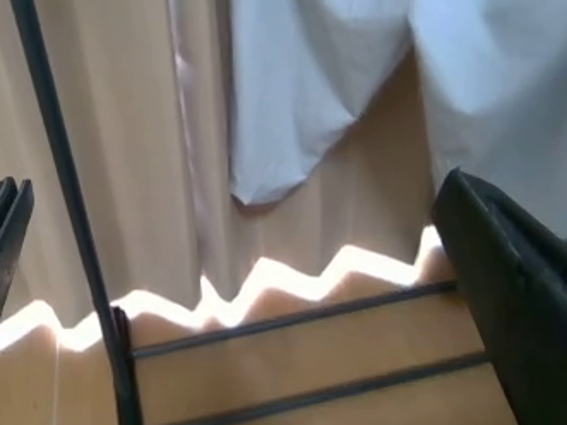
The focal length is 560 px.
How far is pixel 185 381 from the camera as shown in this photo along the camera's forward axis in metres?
0.956

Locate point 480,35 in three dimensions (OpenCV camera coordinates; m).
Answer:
(0.194, -0.179, 0.607)

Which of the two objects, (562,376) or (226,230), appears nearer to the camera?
(562,376)

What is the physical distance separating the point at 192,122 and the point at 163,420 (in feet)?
1.579

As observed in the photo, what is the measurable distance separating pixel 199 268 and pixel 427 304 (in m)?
0.426

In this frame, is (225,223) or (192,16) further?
(225,223)

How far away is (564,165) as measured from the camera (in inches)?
26.56

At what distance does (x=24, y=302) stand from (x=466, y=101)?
0.813m

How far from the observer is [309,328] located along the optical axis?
1051 mm

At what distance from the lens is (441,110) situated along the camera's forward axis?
655 mm

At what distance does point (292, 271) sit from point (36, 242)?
0.477m

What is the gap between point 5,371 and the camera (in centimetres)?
96.4

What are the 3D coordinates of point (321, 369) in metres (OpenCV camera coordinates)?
(0.060, 0.266, 0.980)

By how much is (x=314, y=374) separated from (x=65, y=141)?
0.583 m

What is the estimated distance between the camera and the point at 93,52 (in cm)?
76.4

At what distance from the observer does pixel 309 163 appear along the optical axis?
2.981 feet

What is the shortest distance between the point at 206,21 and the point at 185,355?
0.577m

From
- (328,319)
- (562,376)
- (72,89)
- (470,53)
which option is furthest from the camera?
(328,319)

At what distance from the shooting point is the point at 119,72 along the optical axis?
0.775 m

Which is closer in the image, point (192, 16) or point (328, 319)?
point (192, 16)

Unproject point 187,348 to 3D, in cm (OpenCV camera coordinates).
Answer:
(-17.6, 24.6, 100.8)

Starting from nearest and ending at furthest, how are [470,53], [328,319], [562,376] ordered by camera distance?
1. [562,376]
2. [470,53]
3. [328,319]

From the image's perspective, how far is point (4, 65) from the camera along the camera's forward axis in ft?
2.254
